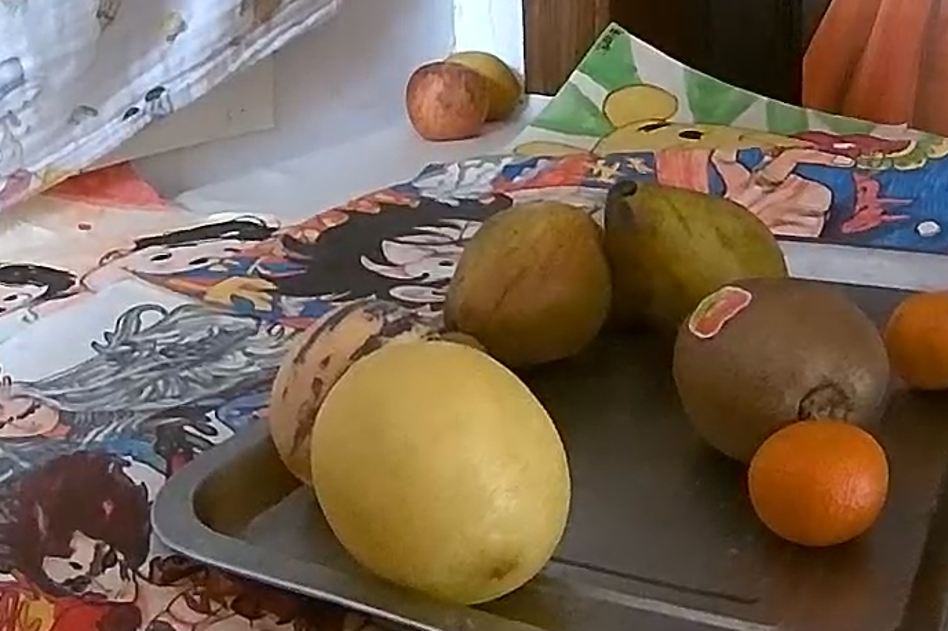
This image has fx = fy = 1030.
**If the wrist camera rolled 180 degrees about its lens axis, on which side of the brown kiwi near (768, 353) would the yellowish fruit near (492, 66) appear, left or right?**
right

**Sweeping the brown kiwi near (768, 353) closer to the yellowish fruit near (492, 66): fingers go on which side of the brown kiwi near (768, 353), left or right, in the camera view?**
right

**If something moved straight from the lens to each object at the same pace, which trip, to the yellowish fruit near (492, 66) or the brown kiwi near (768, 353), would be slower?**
the yellowish fruit

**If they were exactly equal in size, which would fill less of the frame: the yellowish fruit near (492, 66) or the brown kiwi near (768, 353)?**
the yellowish fruit

